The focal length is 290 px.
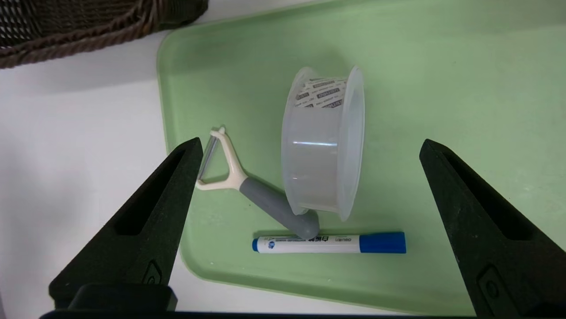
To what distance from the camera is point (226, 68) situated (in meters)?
0.282

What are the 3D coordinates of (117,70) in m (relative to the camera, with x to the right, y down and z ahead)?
(-0.196, -0.105, 0.332)

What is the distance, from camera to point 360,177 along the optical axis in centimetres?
25.1

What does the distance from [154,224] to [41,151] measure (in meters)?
0.451

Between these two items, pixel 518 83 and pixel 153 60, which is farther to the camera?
pixel 153 60

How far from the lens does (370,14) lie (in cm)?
23.1

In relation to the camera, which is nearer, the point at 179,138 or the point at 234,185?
the point at 234,185

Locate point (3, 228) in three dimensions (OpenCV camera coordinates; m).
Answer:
(-0.459, 0.110, 0.465)

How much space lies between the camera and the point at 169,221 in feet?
0.283

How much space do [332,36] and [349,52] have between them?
0.066 feet

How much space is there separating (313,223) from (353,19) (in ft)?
0.578

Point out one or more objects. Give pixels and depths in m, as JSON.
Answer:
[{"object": "tub", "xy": [322, 141], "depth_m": 0.158}]

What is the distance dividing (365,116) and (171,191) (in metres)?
0.193

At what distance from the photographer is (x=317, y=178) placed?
0.168m

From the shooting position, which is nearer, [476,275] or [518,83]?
[476,275]

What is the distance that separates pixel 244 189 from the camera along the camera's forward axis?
0.276 meters

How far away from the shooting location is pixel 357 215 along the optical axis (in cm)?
26.0

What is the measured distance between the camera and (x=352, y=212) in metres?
0.261
